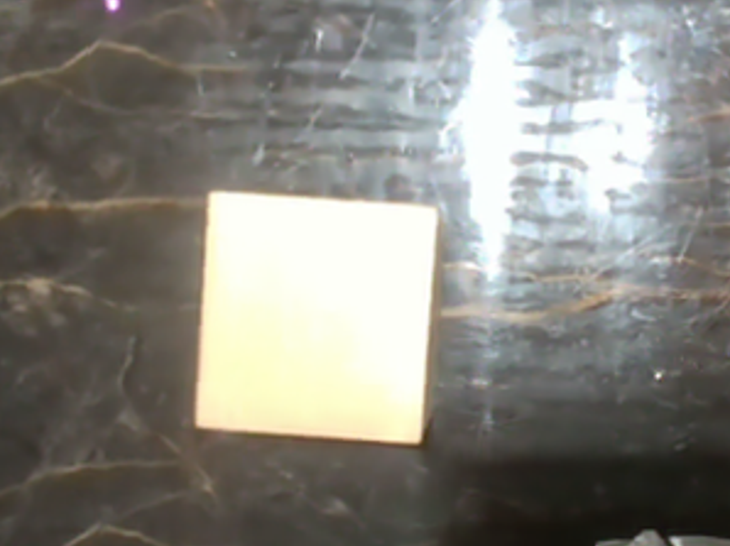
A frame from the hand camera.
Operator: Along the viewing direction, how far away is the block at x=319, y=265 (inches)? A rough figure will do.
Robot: 11 in
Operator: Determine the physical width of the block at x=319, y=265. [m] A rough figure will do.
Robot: 0.06 m
